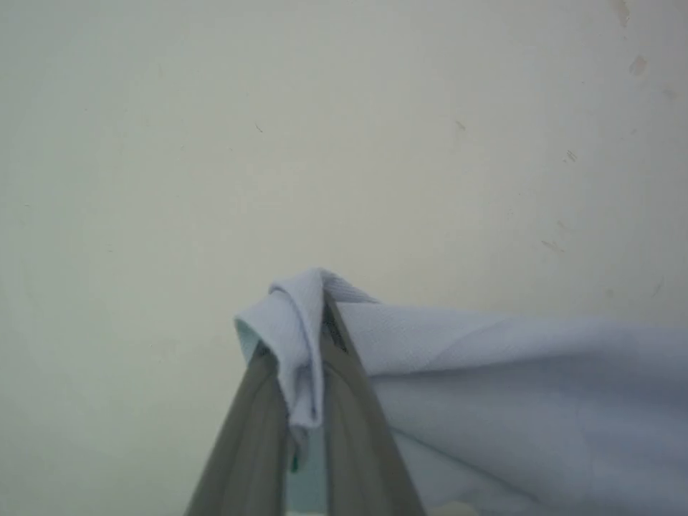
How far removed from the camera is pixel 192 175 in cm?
35.4

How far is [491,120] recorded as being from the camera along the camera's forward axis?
1.135 feet

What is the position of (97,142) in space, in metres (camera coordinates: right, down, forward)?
(-0.254, -0.119, 0.339)

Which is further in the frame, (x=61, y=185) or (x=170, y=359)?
(x=170, y=359)

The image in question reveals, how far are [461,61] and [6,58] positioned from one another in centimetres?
45.0

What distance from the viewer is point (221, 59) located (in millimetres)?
324

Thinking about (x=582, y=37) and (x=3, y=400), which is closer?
(x=582, y=37)

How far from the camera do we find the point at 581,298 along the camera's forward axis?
1.331 ft

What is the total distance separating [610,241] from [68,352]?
0.636 meters

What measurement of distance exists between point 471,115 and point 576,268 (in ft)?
0.655

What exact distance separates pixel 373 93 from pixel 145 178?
0.810 feet

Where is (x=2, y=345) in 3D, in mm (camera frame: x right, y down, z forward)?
(-423, 109, 396)

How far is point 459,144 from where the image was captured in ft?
1.153

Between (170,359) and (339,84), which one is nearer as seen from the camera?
(339,84)

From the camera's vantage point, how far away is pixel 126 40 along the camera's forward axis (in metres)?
0.314

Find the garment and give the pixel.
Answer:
(547,388)

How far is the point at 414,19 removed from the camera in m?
0.320

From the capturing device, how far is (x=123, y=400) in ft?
1.423

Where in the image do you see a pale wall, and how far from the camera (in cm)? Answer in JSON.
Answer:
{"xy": [145, 142], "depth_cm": 34.2}
